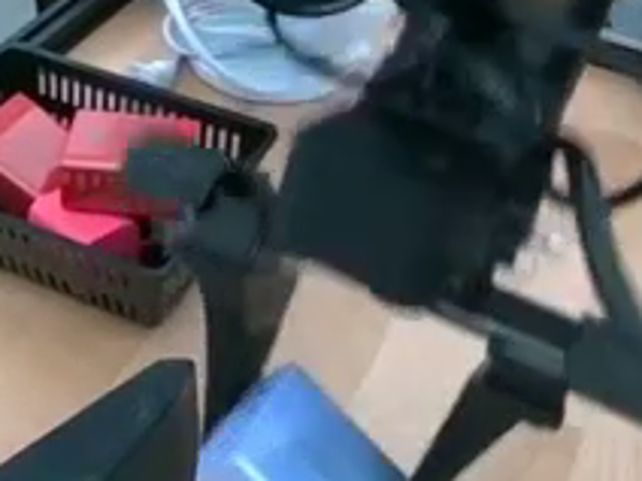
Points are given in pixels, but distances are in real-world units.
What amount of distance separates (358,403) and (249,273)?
13.1 cm

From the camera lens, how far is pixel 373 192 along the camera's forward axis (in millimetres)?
243

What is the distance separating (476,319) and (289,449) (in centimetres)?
7.1

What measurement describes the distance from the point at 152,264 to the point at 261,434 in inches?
6.39

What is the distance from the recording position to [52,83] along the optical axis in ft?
1.63

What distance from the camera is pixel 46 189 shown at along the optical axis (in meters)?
0.45

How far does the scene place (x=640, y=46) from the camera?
0.60 meters

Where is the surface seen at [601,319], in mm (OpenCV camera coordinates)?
(79, 22, 276)

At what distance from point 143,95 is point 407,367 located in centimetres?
18.4

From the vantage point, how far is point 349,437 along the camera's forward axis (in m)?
0.32

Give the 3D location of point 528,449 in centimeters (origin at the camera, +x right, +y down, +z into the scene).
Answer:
(8.5, 8.6, 40.4)

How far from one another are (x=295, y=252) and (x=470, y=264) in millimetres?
45

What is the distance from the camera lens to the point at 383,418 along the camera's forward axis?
1.349 ft

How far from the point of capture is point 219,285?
0.31 metres

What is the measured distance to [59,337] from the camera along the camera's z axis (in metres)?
0.43

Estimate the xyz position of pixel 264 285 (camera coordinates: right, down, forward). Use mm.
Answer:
(-18, 15, 316)

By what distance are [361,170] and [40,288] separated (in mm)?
251

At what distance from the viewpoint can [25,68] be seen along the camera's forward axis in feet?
1.63
